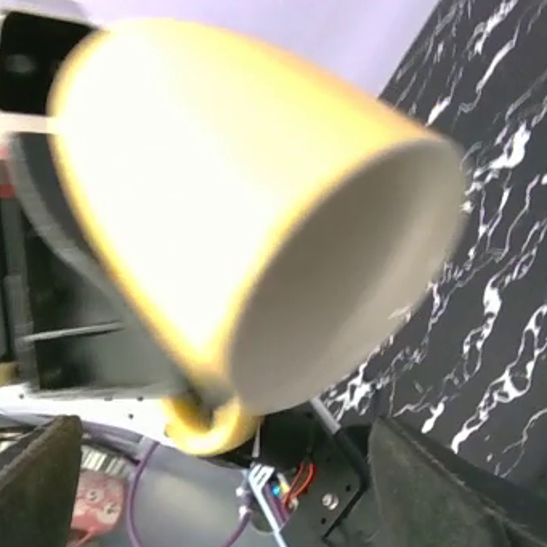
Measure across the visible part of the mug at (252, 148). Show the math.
Real span ≈ 10.3 cm
Edges: (200, 25), (348, 373)
Apparent span = √((348 − 200)² + (373 − 25)²) = 378 px
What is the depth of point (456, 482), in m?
0.097
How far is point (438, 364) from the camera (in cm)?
53.4
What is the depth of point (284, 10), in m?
0.712
